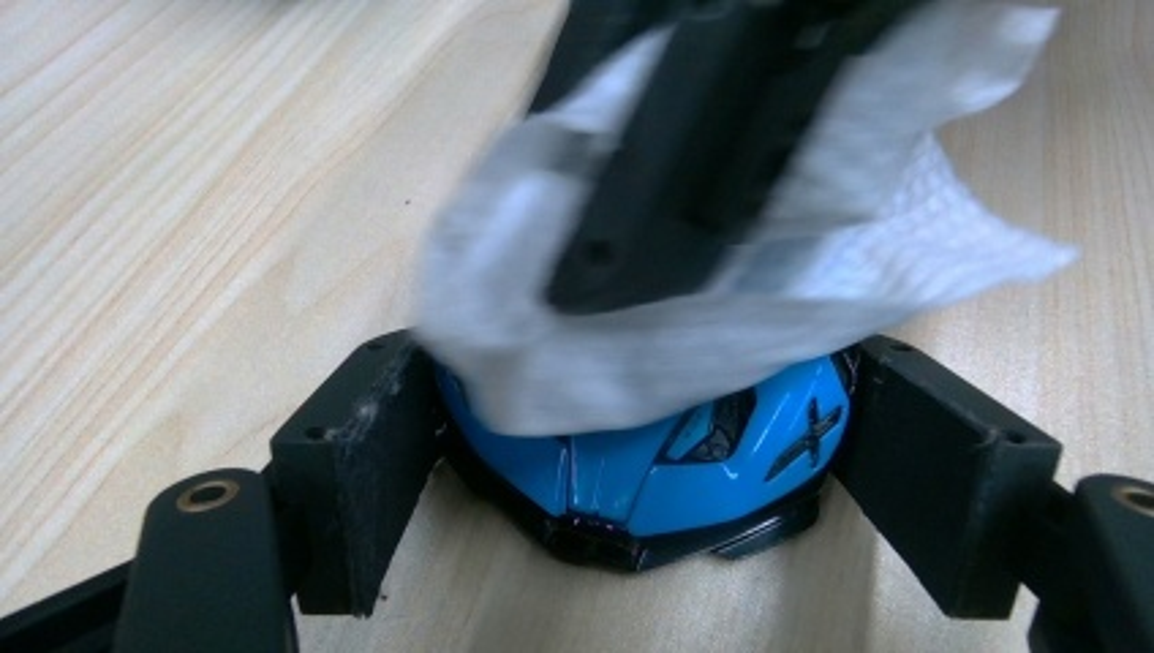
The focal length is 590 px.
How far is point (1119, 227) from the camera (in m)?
0.123
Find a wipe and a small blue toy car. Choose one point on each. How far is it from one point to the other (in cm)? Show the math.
Wipe: pixel (875, 246), depth ≈ 7.3 cm
Small blue toy car: pixel (698, 482), depth ≈ 7.6 cm
Difference across the image ≈ 3.7 cm
Depth difference = 7.6 - 7.3 = 0.3 cm
Straight-line distance = sqrt(difference across the image^2 + depth difference^2) = sqrt(3.7^2 + 0.3^2) = 3.7 cm
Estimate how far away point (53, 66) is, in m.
0.169
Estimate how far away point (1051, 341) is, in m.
0.111
